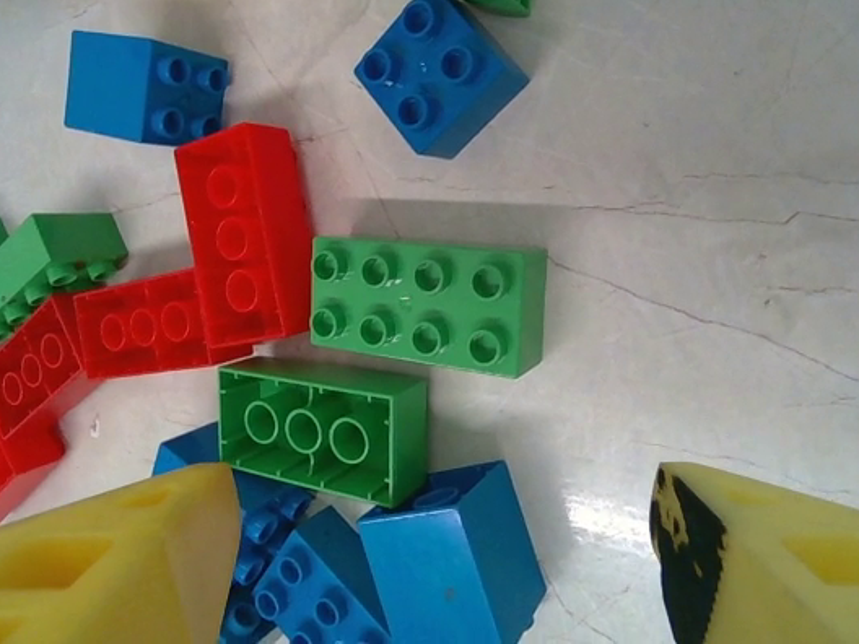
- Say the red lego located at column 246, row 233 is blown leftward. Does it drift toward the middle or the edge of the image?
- the edge
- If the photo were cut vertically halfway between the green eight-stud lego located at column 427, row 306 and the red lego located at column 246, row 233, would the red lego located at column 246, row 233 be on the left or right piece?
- left
